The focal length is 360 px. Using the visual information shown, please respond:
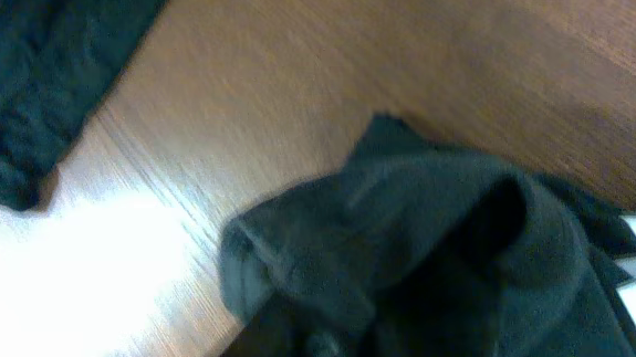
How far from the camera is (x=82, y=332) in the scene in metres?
0.31

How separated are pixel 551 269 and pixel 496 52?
14.4 centimetres

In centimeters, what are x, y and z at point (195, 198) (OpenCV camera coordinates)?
(-9.5, 1.5, 28.0)

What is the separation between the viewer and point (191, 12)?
0.30 m

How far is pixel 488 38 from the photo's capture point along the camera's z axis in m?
0.21

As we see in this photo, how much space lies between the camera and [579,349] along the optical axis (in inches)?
4.63

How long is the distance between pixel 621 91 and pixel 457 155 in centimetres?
9.0

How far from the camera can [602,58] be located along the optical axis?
191mm

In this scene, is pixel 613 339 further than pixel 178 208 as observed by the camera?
No

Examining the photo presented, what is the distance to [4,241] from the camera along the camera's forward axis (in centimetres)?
36.1

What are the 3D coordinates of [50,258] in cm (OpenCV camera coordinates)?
(-24.7, 7.3, 33.5)

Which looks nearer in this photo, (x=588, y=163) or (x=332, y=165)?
(x=588, y=163)

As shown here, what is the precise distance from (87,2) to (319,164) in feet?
0.94

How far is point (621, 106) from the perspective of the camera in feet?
0.61

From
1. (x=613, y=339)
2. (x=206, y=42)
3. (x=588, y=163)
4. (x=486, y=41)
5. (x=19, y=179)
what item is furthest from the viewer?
(x=19, y=179)

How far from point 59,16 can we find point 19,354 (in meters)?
0.32

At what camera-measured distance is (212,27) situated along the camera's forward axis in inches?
11.47

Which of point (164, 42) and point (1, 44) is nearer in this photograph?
point (164, 42)

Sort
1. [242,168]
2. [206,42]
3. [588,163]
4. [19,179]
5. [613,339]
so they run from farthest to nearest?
[19,179], [206,42], [242,168], [588,163], [613,339]

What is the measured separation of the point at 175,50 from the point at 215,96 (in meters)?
0.06

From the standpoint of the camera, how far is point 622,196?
0.593ft

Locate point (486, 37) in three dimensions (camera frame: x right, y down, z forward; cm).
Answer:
(10.2, -8.6, 21.4)

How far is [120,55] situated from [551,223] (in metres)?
0.35
